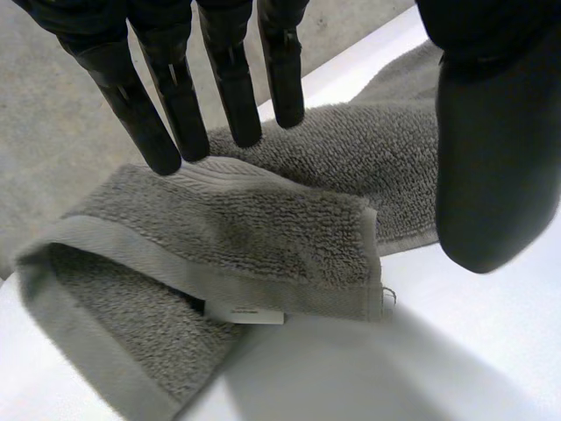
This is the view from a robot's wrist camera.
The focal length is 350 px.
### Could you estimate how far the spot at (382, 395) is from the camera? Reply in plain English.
Around 15.4 cm.

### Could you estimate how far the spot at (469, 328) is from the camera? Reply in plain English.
Around 16.1 cm.

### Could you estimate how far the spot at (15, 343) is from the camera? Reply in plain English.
Around 36.3 cm.

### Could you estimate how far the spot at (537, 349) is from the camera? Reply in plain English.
Around 14.4 cm.

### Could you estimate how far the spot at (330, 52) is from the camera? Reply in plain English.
Around 74.3 cm.

